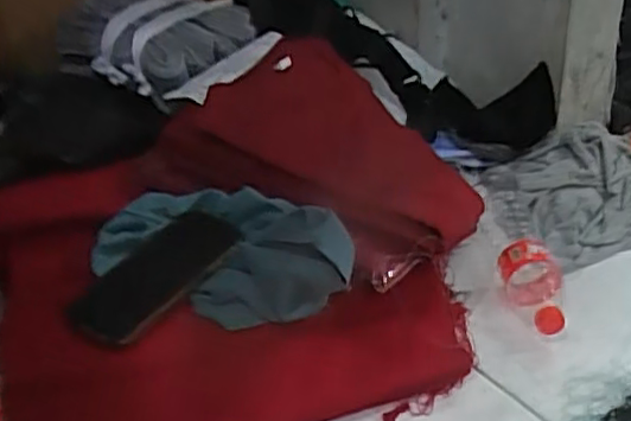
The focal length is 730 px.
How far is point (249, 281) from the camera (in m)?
0.652
